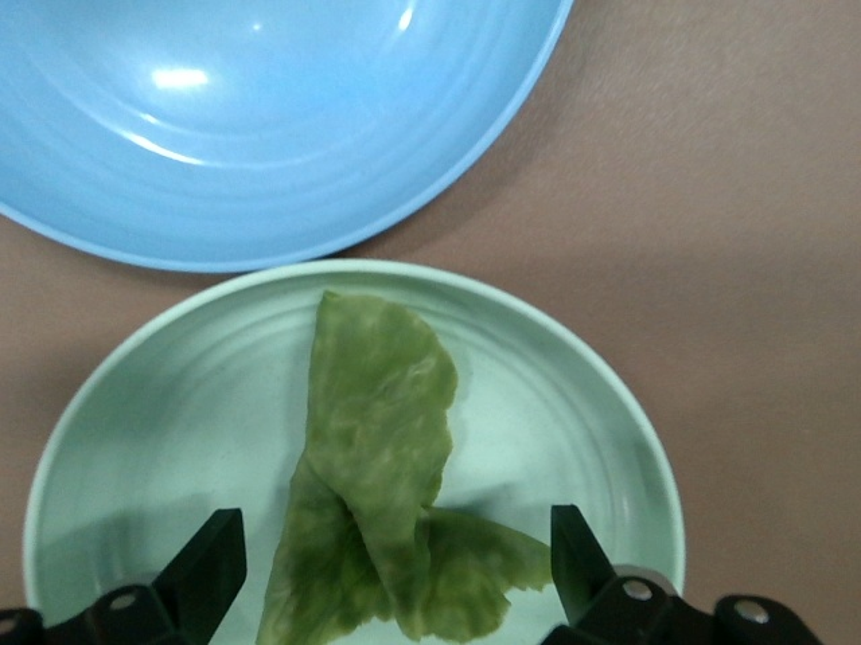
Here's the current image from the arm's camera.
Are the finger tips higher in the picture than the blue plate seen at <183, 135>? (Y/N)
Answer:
N.
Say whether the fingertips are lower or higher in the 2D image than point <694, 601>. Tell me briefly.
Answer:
The fingertips are higher in the 2D image.
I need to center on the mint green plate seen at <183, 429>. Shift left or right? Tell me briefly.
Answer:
To grasp the mint green plate seen at <183, 429>, the jaws have to slide left.
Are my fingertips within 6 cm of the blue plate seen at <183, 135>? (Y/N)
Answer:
N.
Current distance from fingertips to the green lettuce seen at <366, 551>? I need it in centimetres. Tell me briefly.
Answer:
The distance from the fingertips to the green lettuce seen at <366, 551> is 1.5 cm.
